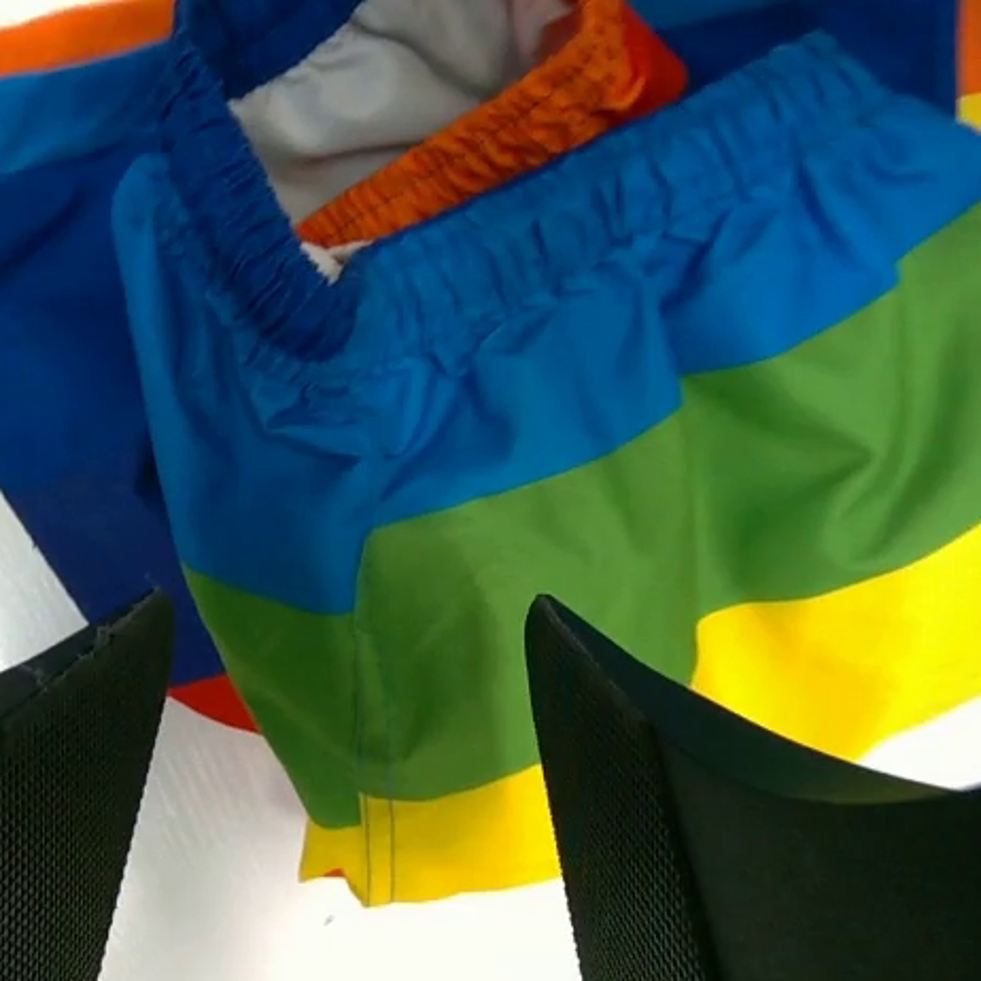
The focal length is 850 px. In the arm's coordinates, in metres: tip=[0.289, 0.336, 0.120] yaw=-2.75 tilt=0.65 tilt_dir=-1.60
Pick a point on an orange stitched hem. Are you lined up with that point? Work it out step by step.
Orange stitched hem: pixel (612, 73)
Spot straight below the gripper: (308, 567)
Gap right in the picture ≈ 0.078 m
Gap up in the picture ≈ 0.102 m
Picture right, in the arm's axes = (cos(yaw), sin(yaw)) = (cos(-2.75), sin(-2.75)) = (-0.924, -0.382)
Picture up, in the arm's axes = (-sin(yaw), cos(yaw)) = (0.382, -0.924)
Move = gap right × picture right + gap up × picture up = 0.078 × (-0.924, -0.382) + 0.102 × (0.382, -0.924) = (-0.033, -0.124) m
Target = tip + move = (0.289, 0.336) + (-0.033, -0.124) = (0.256, 0.212) m
Distance to move = √((-0.033)² + (-0.124)²) = 0.128 m
Lined up (within 0.02 m)? 0.128 ≥ 0.02, so no
